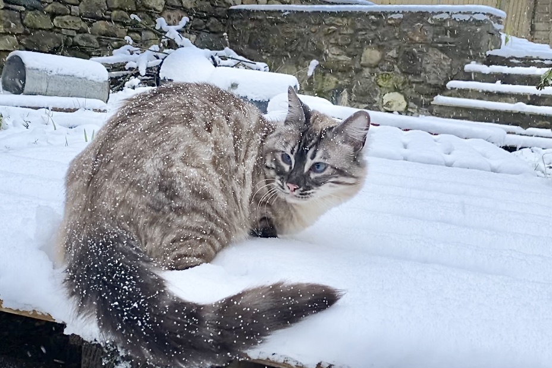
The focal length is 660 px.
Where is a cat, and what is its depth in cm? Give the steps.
Position in the image: (195, 214)
Edges: (78, 313), (364, 112)
Span in pixels = √((364 − 78)² + (313 − 112)²) = 350 px
True span ≈ 41.0 cm
Depth = focal length × true span / span in pixels = 660 × 41.0 / 350 = 77.3 cm
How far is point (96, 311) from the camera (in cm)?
69.5
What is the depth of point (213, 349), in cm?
67.0
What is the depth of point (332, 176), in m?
0.860
